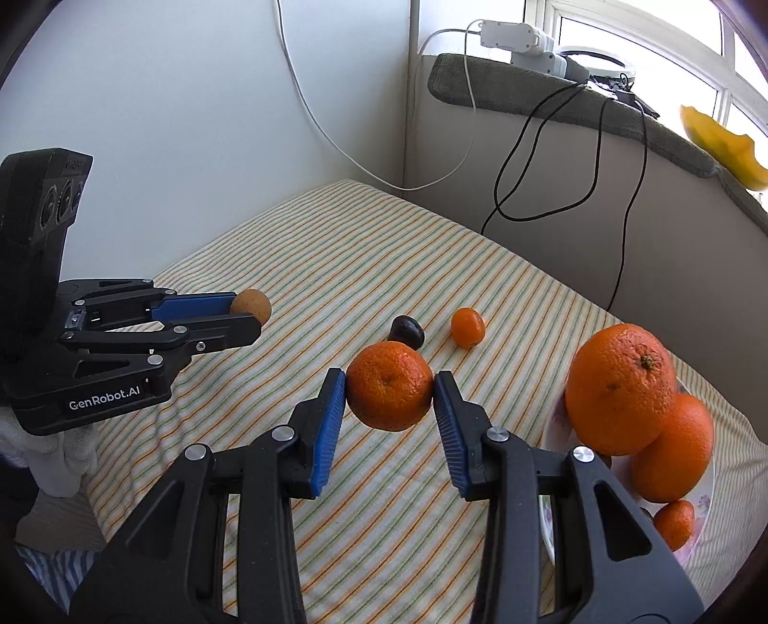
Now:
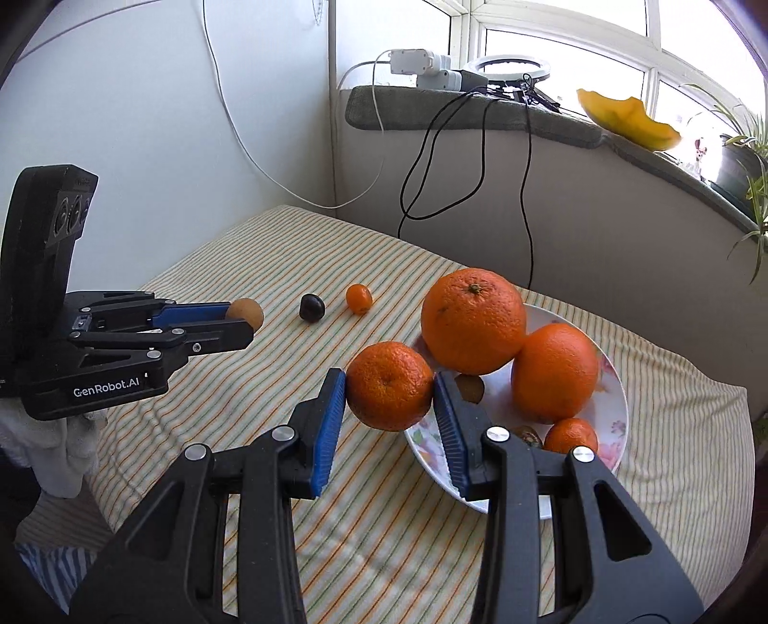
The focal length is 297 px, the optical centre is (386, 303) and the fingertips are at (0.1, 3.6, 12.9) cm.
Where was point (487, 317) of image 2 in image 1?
[656, 402]
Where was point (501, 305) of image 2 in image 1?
[668, 386]
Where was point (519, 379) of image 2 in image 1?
[651, 460]
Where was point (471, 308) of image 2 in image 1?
[644, 390]
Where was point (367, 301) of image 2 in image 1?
[481, 335]
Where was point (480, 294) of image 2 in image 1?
[652, 371]
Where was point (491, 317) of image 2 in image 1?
[659, 403]
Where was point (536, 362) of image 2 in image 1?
[671, 444]
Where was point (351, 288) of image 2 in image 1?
[462, 313]
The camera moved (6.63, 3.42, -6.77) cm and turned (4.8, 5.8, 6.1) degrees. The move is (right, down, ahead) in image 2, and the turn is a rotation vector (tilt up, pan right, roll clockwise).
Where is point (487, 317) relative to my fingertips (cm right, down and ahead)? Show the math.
Same point in image 1: (656, 402)
Lens distortion: too large to triangulate
Depth by eye ≈ 16.9 cm
Right of the camera ≈ 6.0 cm
Down from the camera ≈ 0.8 cm
Offset = (right, down, depth) − fingertips = (6.0, 0.8, 16.9) − (0.1, 3.6, 12.9) = (5.9, -2.8, 4.0) cm
Would the fingertips close on that exact spot? no
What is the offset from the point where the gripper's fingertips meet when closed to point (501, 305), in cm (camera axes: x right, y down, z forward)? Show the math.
Same point in image 1: (668, 386)
Lens distortion: too large to triangulate
Depth by eye ≈ 17.2 cm
Right of the camera ≈ 7.1 cm
Down from the camera ≈ 0.1 cm
Offset = (right, down, depth) − fingertips = (7.1, 0.1, 17.2) − (0.1, 3.6, 12.9) = (7.0, -3.5, 4.3) cm
Would the fingertips close on that exact spot? no
